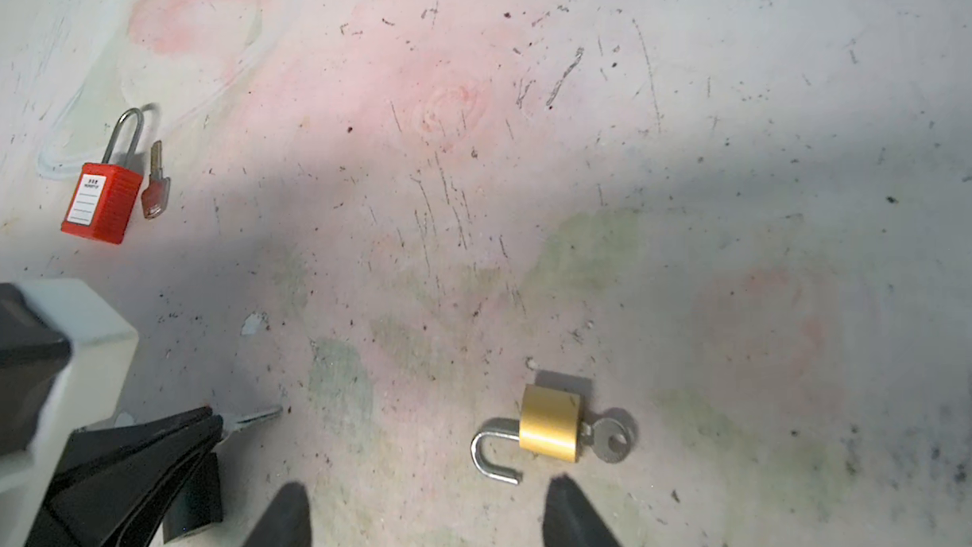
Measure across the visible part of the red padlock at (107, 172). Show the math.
True size ≈ 4.0 cm
Edges: (84, 164), (140, 184)
Apparent size = √((140 - 84)² + (184 - 164)²) = 59 px
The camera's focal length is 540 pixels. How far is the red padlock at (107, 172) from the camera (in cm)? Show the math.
Distance = focal length · true size / apparent size = 540 · 4.0 / 59 = 36.6 cm
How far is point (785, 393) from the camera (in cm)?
16.4
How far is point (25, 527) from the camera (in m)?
0.138
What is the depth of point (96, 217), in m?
0.335
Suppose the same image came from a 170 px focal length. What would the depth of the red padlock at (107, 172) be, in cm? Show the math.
Distance = focal length · true size / apparent size = 170 · 4.0 / 59 = 11.5 cm
